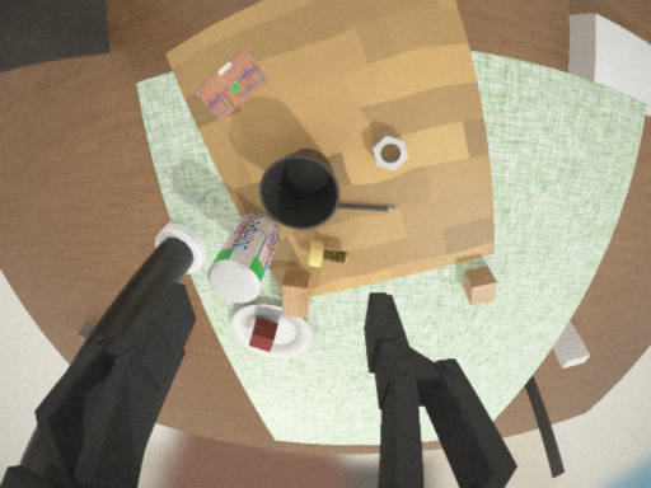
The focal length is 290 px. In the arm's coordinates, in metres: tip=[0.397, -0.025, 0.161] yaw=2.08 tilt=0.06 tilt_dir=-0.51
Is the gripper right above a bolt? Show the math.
Bolt: at (322, 253)
Spot straight below the gripper: (318, 160)
Offset right in the picture ≈ 0.002 m
Offset up in the picture ≈ -0.143 m
Picture right, in the arm's axes = (cos(yaw), sin(yaw)) = (cos(2.08), sin(2.08)) = (-0.487, 0.873)
Picture up, in the arm's axes = (-sin(yaw), cos(yaw)) = (-0.873, -0.487)
Move = offset right * picture right + offset up * picture up = 0.002 * (-0.487, 0.873) + (-0.143) * (-0.873, -0.487) = (0.124, 0.071) m
New position = tip + move = (0.397, -0.025) + (0.124, 0.071) = (0.521, 0.046) m
Length of the move = sqrt(0.124^2 + 0.071^2) = 0.143 m
Lined up (within 0.02 m)? 0.143 >= 0.02, so no
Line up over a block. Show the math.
Block: at (295, 294)
Spot straight below the gripper: (318, 160)
Offset right in the picture ≈ -0.037 m
Offset up in the picture ≈ -0.221 m
Picture right, in the arm's axes = (cos(yaw), sin(yaw)) = (cos(2.08), sin(2.08)) = (-0.487, 0.873)
Picture up, in the arm's axes = (-sin(yaw), cos(yaw)) = (-0.873, -0.487)
Move = offset right * picture right + offset up * picture up = -0.037 * (-0.487, 0.873) + (-0.221) * (-0.873, -0.487) = (0.211, 0.075) m
New position = tip + move = (0.397, -0.025) + (0.211, 0.075) = (0.608, 0.050) m
Length of the move = sqrt(0.211^2 + 0.075^2) = 0.224 m
Lined up already (within 0.02 m)? 0.224 >= 0.02, so no
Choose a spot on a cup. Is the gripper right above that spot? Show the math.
Cup: at (300, 189)
Spot straight below the gripper: (318, 160)
Offset right in the picture ≈ -0.030 m
Offset up in the picture ≈ -0.064 m
Picture right, in the arm's axes = (cos(yaw), sin(yaw)) = (cos(2.08), sin(2.08)) = (-0.487, 0.873)
Picture up, in the arm's axes = (-sin(yaw), cos(yaw)) = (-0.873, -0.487)
Move = offset right * picture right + offset up * picture up = -0.030 * (-0.487, 0.873) + (-0.064) * (-0.873, -0.487) = (0.070, 0.005) m
New position = tip + move = (0.397, -0.025) + (0.070, 0.005) = (0.467, -0.020) m
Length of the move = sqrt(0.070^2 + 0.005^2) = 0.070 m
Lined up (within 0.02 m)? 0.070 >= 0.02, so no
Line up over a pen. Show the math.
Pen: at (366, 207)
Spot straight below the gripper: (318, 160)
Offset right in the picture ≈ 0.059 m
Offset up in the picture ≈ -0.083 m
Picture right, in the arm's axes = (cos(yaw), sin(yaw)) = (cos(2.08), sin(2.08)) = (-0.487, 0.873)
Picture up, in the arm's axes = (-sin(yaw), cos(yaw)) = (-0.873, -0.487)
Move = offset right * picture right + offset up * picture up = 0.059 * (-0.487, 0.873) + (-0.083) * (-0.873, -0.487) = (0.044, 0.092) m
New position = tip + move = (0.397, -0.025) + (0.044, 0.092) = (0.441, 0.067) m
Length of the move = sqrt(0.044^2 + 0.092^2) = 0.102 m
Lined up already (within 0.02 m)? 0.102 >= 0.02, so no
